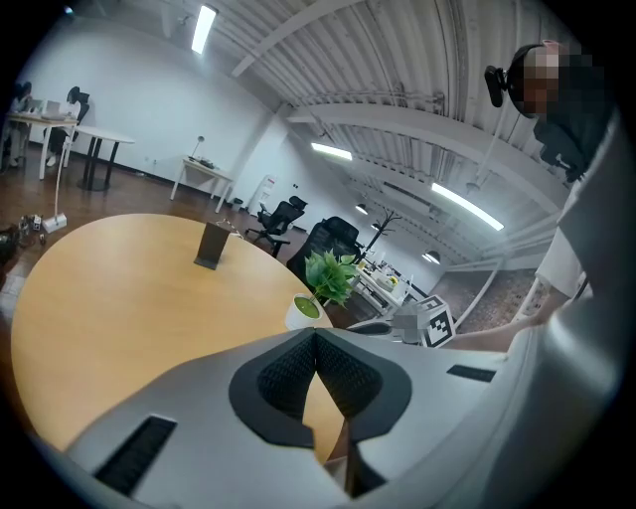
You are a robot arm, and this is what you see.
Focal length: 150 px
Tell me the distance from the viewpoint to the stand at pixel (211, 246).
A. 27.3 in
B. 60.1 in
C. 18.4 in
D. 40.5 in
C. 18.4 in

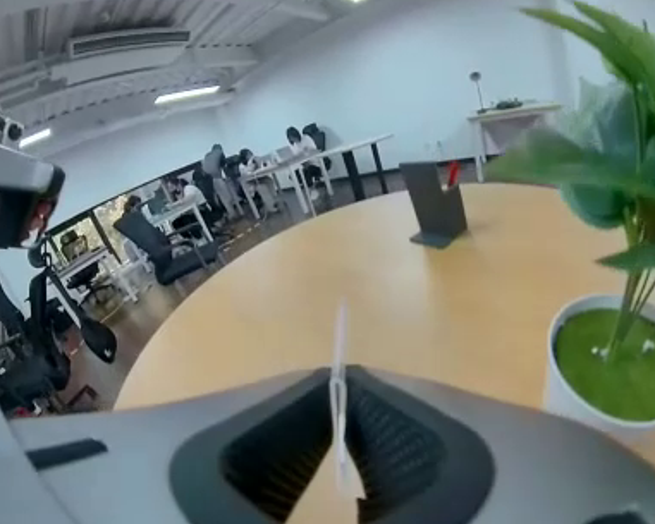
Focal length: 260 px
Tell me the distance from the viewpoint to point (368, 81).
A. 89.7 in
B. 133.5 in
B. 133.5 in

